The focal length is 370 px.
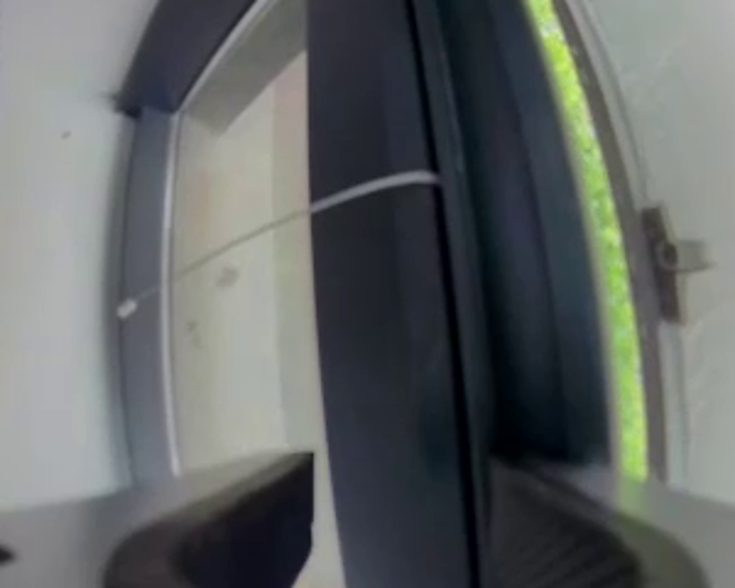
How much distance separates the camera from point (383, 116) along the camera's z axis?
0.131 meters

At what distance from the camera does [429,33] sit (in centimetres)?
12.4

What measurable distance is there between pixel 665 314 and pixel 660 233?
7.8cm

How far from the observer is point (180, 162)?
2.251 ft

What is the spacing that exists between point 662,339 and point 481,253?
11.68 inches

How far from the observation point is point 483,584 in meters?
0.108

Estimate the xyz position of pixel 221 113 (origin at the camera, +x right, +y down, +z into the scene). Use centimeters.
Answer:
(-31.0, -37.4, 70.1)

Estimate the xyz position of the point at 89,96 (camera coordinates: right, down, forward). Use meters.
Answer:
(-0.571, -0.391, 0.599)

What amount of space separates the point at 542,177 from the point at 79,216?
0.772m

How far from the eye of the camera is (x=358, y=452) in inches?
5.67

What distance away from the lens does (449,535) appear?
0.373 ft

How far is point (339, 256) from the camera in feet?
0.494

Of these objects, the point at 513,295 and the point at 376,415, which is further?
the point at 376,415

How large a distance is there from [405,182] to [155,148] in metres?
0.729

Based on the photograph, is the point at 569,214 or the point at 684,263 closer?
the point at 569,214

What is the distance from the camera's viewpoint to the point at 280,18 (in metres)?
0.469

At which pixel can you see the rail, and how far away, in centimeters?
[388, 344], 13.1 centimeters
